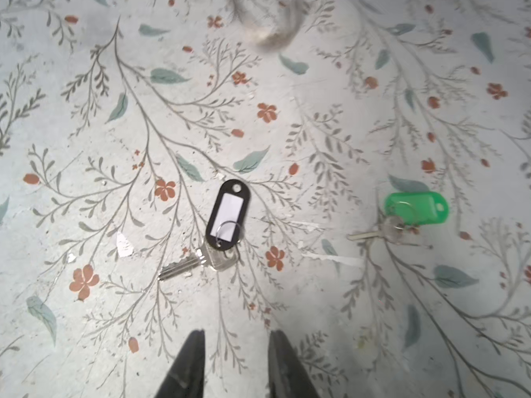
**Question:** To start with the leftmost of the two items in the image, which should the arm pick up, the green-tagged key near [413, 210] or the black-tagged key near [226, 217]?
[A] the green-tagged key
[B] the black-tagged key
**Answer:** B

**Question:** After a horizontal flip of this photo, the gripper would be on which side of the green-tagged key near [413, 210]: left or right?
[A] left
[B] right
**Answer:** B

